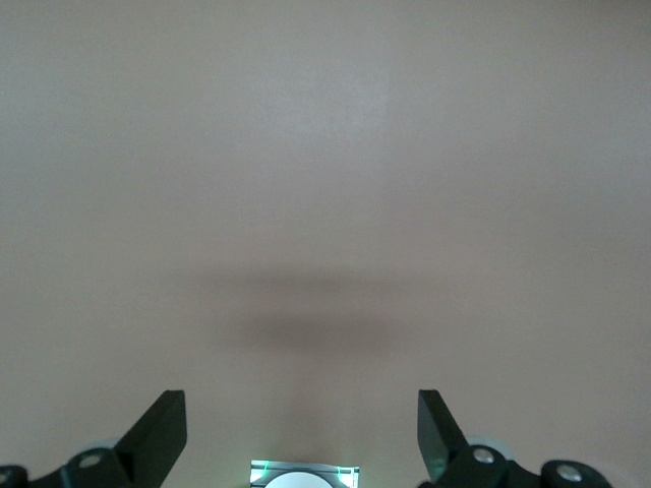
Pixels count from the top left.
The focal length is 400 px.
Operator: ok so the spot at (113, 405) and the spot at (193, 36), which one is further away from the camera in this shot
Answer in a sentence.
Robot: Between the spot at (113, 405) and the spot at (193, 36), the more distant from the lens is the spot at (113, 405).
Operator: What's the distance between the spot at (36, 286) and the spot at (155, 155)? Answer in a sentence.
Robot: The actual distance between the spot at (36, 286) and the spot at (155, 155) is close to 30.0 cm.
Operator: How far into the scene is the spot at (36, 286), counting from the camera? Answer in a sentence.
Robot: The depth of the spot at (36, 286) is 64.3 cm.
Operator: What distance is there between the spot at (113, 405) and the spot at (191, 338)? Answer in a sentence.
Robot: In the real scene, the spot at (113, 405) and the spot at (191, 338) are separated by 19.3 cm, point to point.
